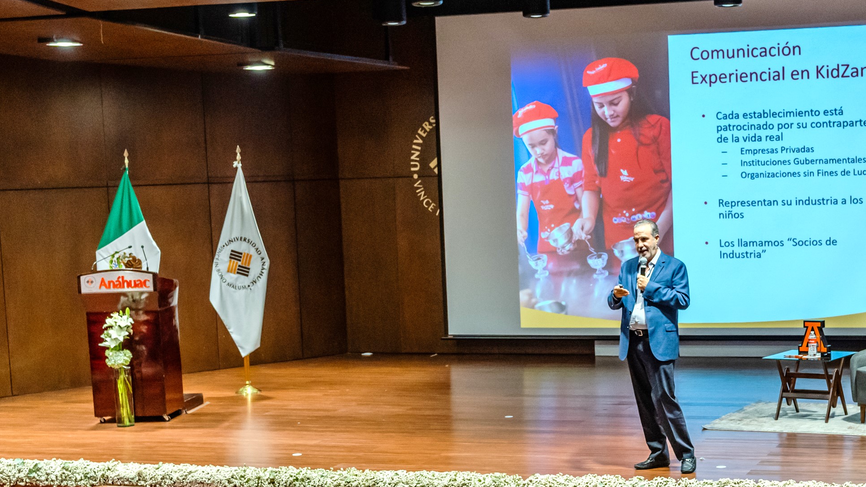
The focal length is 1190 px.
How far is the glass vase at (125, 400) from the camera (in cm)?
800.8
